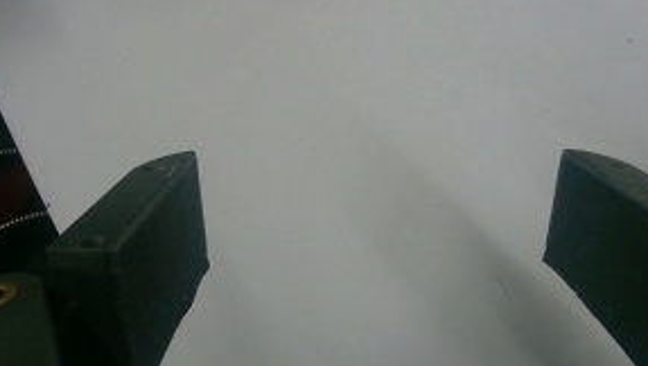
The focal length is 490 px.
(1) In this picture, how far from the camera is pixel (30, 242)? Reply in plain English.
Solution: The image puts pixel (30, 242) at a depth of 23.3 centimetres.
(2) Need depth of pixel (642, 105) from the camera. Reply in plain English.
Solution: The range from the camera to pixel (642, 105) is 13.8 centimetres.
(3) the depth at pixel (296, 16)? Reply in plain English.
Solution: Looking through the camera, pixel (296, 16) is about 20.4 centimetres away.
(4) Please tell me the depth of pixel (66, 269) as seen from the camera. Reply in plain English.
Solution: From the lens, pixel (66, 269) is about 6.8 centimetres away.
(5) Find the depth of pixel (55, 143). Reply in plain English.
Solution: The range from the camera to pixel (55, 143) is 22.1 centimetres.
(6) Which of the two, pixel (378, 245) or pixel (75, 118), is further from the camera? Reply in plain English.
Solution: Of the pair pixel (378, 245) and pixel (75, 118), the one farther out is pixel (75, 118).
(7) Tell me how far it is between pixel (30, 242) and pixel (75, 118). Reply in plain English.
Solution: The Euclidean distance from pixel (30, 242) to pixel (75, 118) measures 6.3 centimetres.
